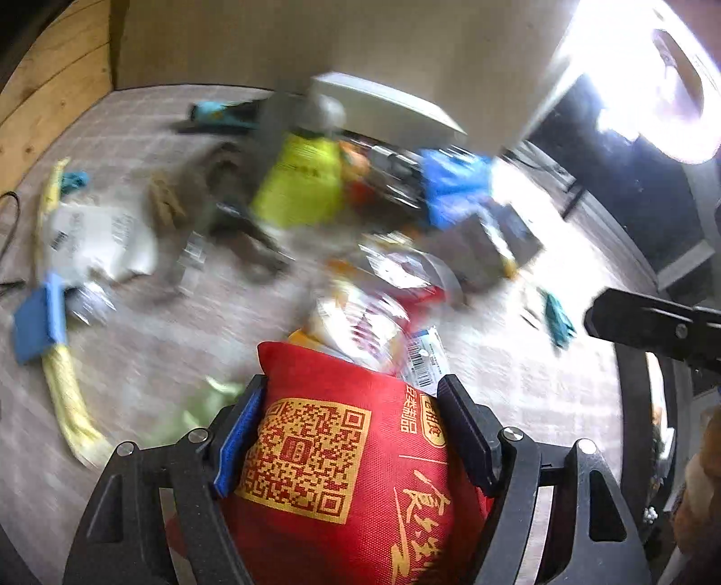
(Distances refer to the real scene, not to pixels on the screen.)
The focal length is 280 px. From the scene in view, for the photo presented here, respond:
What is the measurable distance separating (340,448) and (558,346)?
215 millimetres

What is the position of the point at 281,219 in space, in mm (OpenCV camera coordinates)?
(-44, -51, 151)

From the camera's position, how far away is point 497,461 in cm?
6.2

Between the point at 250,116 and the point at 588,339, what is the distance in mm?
381

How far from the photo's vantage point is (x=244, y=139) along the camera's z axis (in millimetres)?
177

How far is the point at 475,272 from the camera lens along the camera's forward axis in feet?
0.523

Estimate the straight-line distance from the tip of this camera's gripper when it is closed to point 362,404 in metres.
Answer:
0.048

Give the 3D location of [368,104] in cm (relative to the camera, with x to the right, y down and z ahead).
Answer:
(0.8, -14.3, 15.7)

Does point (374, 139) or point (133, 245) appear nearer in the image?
point (133, 245)

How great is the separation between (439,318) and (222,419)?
0.421 ft

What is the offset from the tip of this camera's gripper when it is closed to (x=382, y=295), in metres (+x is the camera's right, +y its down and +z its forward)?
(0.013, -0.040, 0.008)

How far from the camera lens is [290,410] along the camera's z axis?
8.3 centimetres

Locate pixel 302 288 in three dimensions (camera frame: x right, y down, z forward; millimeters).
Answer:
(-28, -9, 141)

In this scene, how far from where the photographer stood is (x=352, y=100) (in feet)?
0.508

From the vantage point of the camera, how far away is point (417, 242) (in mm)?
165

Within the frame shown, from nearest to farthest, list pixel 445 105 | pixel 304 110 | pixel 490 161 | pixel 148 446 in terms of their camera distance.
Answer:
pixel 148 446 < pixel 304 110 < pixel 490 161 < pixel 445 105

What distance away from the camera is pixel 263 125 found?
11.9 cm

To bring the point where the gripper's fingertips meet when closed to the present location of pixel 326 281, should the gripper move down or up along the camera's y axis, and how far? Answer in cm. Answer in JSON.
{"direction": "up", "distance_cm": 4.8}

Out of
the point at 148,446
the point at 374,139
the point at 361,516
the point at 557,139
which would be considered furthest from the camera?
the point at 557,139

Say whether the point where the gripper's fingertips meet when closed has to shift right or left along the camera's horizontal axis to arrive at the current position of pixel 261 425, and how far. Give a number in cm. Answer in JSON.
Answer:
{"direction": "left", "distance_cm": 3.2}

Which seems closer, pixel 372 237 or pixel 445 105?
pixel 372 237

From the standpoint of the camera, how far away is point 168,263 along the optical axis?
12.0 centimetres

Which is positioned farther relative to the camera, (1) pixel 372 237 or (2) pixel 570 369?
(2) pixel 570 369

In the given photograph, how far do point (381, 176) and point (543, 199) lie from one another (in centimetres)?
30.5

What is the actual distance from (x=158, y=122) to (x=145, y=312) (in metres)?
0.196

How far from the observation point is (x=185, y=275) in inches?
4.81
